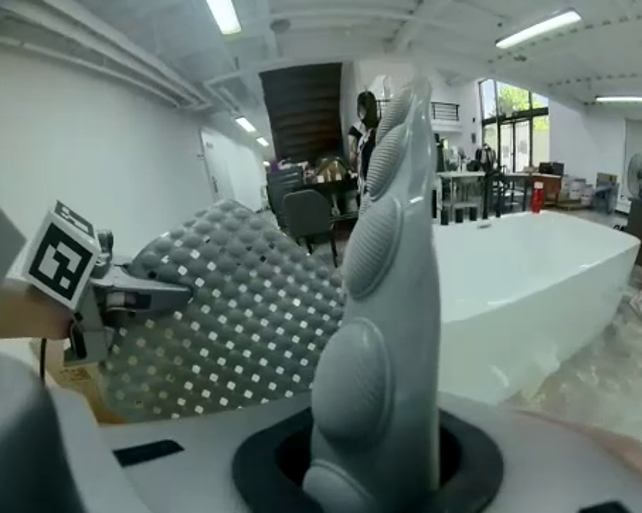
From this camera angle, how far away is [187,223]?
1.020 ft

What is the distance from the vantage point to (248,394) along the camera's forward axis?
0.256 metres

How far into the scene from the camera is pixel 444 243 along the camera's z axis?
87.4cm

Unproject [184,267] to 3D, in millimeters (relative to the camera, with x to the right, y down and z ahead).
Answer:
(-184, 11, 280)

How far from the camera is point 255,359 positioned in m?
0.277

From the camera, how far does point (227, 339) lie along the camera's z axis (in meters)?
0.274

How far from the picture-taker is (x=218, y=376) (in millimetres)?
253

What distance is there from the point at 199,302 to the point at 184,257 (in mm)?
63

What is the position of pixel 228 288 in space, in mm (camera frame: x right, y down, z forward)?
(-130, 43, 301)

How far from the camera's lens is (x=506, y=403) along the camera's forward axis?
1.744 feet

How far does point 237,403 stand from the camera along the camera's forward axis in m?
0.247

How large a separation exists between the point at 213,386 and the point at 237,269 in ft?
0.522

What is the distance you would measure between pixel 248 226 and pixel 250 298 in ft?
0.365

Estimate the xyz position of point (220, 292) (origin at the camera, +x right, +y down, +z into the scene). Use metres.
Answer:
(-0.140, 0.047, 0.294)

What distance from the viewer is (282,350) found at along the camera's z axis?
0.296m
